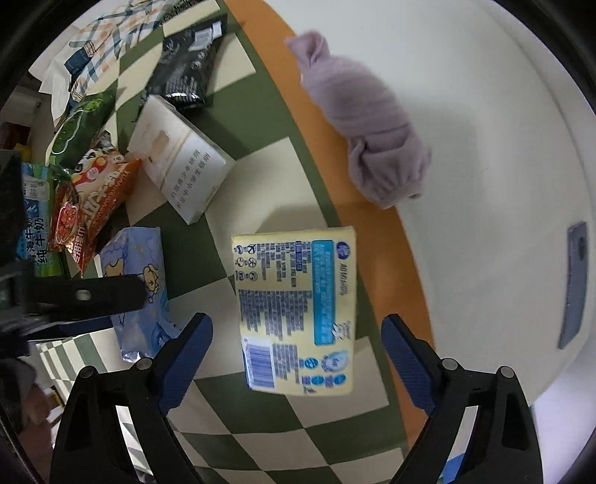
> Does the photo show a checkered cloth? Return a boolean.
true
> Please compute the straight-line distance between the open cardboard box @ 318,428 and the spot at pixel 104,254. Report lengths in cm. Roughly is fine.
can't see any open cardboard box
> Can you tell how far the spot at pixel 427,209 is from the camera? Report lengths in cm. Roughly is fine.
roughly 15 centimeters
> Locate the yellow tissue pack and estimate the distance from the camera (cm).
296,313, 11 centimeters
